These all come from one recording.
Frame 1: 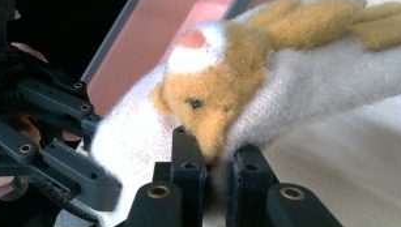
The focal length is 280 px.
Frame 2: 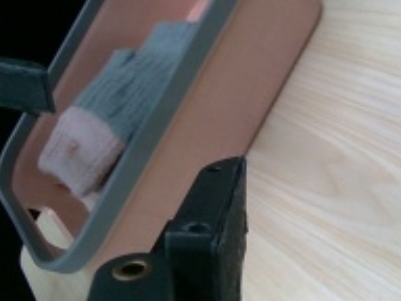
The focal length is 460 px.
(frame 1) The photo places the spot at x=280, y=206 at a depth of 2.4 in.
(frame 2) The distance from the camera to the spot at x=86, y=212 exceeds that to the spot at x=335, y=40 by 4.1 in.
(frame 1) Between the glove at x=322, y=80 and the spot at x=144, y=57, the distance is 13.7 in.
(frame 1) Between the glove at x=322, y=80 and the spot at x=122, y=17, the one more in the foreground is the glove at x=322, y=80.
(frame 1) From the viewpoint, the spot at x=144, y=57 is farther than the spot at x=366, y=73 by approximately 12.4 in.
